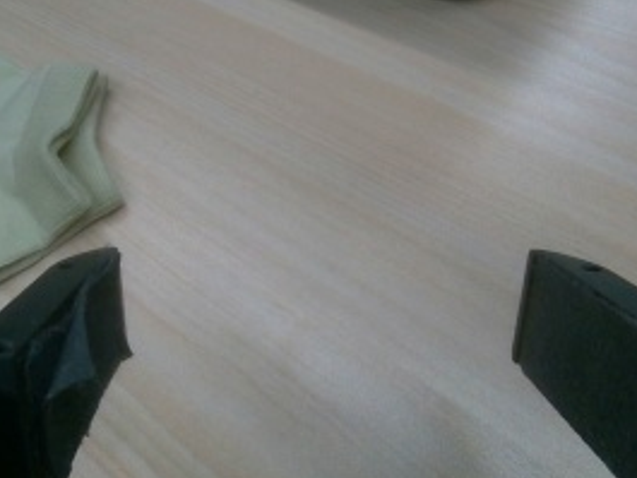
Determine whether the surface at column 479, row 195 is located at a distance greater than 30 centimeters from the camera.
No
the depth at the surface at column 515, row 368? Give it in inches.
About 5.4 inches.
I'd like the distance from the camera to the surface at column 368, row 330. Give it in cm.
Around 14.4 centimeters.
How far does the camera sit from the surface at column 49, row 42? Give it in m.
The depth is 0.214 meters.
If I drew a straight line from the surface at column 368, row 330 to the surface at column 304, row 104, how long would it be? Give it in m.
About 0.089 meters, straight-line.
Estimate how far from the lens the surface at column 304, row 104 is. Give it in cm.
It's about 19.0 centimeters away.
